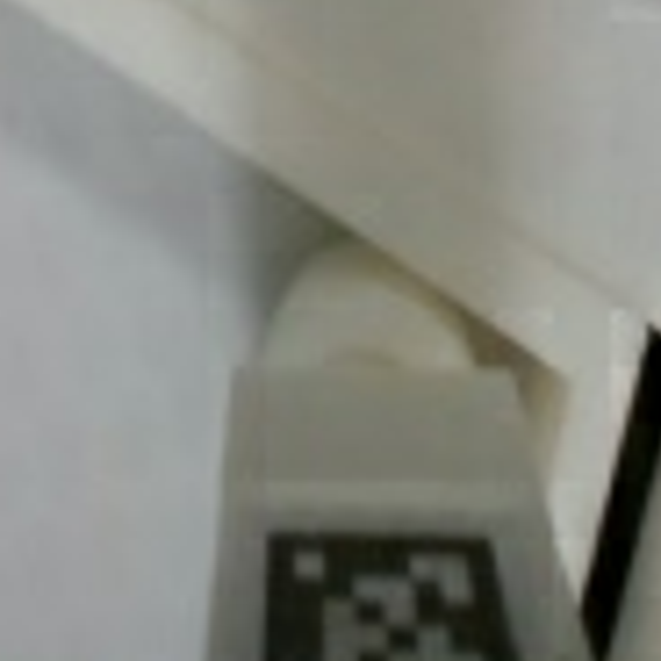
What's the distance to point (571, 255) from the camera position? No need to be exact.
I'd say 0.13 m.

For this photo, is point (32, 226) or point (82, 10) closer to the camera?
The closer one is point (82, 10).

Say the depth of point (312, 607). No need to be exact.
0.09 m or so.

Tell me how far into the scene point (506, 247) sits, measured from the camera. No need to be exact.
It's about 0.13 m away.

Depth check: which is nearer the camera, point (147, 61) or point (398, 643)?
Looks like point (398, 643).

